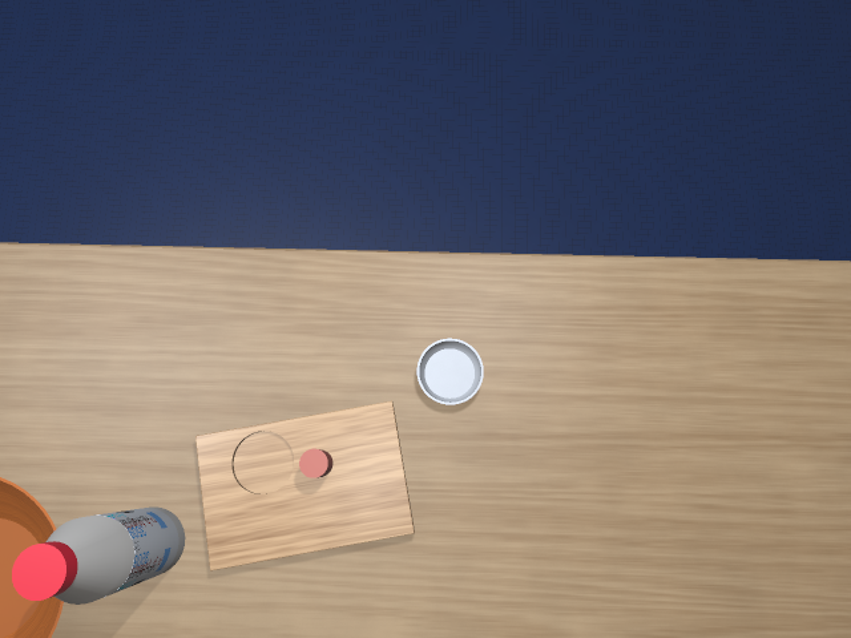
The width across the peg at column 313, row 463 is 2 cm.
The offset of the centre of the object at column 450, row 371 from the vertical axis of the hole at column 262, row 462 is 16 cm.
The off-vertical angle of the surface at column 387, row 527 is 90 degrees.
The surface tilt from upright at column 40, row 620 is 42 degrees.
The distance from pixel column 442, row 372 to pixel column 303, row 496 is 14 cm.
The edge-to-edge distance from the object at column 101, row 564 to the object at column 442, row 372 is 21 cm.
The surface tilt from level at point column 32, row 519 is 49 degrees.
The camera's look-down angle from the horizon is 78 degrees.
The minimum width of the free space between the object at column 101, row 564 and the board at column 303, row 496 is 2 cm.
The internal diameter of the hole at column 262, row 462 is 5 cm.
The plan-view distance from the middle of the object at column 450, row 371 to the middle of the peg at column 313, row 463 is 12 cm.
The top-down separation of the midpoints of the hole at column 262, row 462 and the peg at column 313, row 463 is 4 cm.
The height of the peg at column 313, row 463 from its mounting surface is 3 cm.
